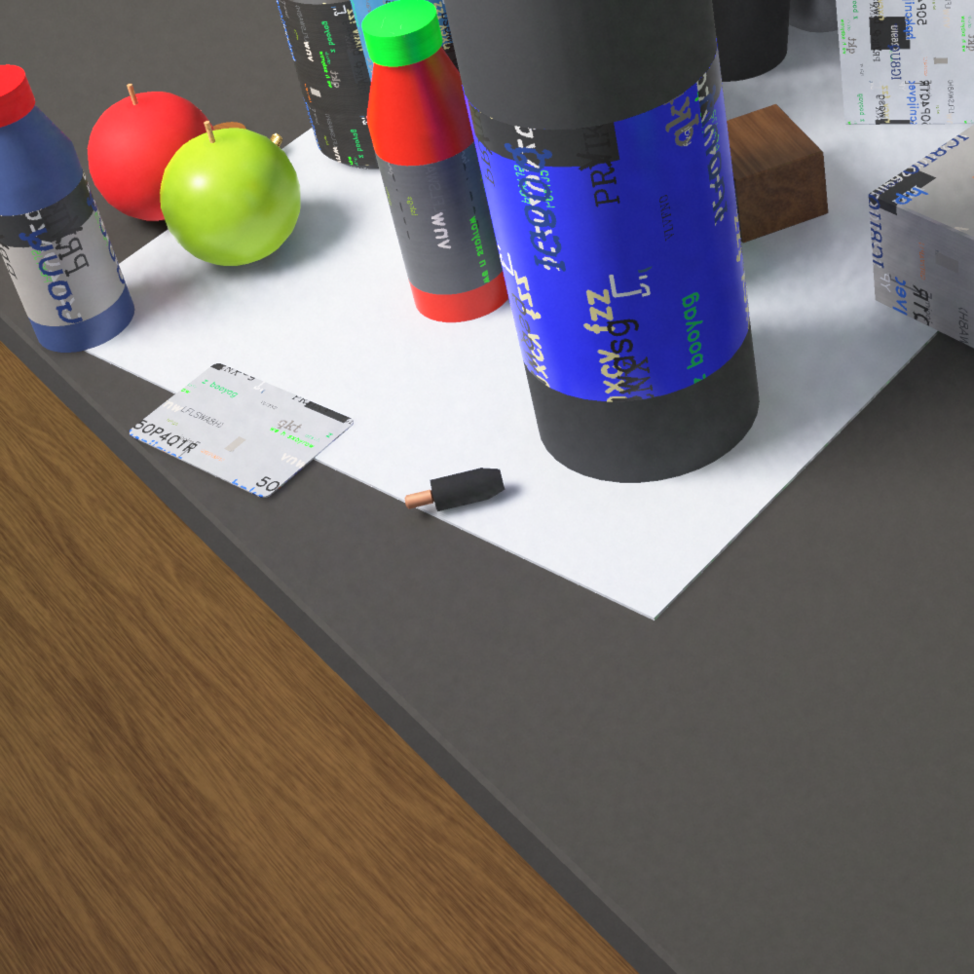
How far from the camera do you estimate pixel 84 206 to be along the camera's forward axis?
82.1 cm

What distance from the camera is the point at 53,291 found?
2.728ft

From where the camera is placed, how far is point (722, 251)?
669 mm

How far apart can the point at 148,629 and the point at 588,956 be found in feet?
1.790

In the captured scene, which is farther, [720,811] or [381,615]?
[381,615]

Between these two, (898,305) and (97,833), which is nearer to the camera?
(898,305)

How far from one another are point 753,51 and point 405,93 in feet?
0.768

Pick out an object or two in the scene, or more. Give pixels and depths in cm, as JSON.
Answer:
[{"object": "block", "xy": [774, 172], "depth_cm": 80.2}, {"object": "card", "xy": [242, 430], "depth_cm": 78.5}]

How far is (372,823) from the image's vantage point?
146.4 centimetres

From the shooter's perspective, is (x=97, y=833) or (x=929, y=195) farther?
(x=97, y=833)

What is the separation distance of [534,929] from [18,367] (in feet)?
3.165

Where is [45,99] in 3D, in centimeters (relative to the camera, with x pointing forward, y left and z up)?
(104.9, 24.5, 21.5)

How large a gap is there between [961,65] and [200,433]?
0.371 m

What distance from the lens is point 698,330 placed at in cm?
67.7

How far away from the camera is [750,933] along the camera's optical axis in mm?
559

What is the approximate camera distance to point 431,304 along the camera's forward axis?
81.3 centimetres

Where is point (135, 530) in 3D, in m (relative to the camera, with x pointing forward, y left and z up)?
(1.786, 0.331, -0.041)

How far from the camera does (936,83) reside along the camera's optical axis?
33.34 inches
